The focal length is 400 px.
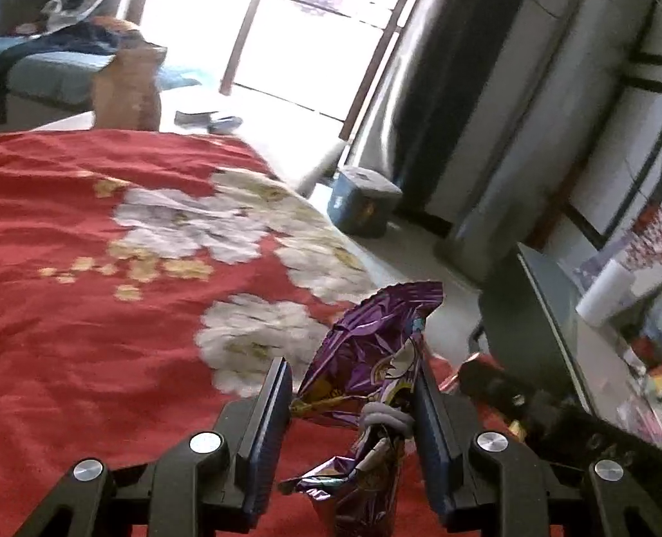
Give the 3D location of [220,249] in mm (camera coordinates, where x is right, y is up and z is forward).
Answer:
(-109, 19, 380)

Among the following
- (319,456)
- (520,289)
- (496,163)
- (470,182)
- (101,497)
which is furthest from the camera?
(470,182)

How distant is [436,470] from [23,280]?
320mm

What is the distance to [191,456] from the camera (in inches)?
2.70

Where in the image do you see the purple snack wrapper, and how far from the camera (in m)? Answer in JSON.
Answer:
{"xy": [377, 381], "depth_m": 0.110}

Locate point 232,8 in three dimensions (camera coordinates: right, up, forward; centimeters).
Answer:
(-60.9, 157.8, 197.4)

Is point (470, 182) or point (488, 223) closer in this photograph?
point (488, 223)

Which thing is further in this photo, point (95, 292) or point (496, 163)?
point (496, 163)

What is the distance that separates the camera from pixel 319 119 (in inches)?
90.29

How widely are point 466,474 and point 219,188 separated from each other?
48.0 cm

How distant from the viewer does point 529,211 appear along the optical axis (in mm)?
1726

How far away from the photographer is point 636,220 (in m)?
1.081

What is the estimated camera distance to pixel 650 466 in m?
0.098

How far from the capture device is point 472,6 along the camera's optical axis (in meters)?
1.489

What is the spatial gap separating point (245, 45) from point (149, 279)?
2285 millimetres

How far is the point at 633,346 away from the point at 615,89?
4.377 ft

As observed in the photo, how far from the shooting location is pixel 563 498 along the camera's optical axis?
0.058 m

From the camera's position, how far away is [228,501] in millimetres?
62
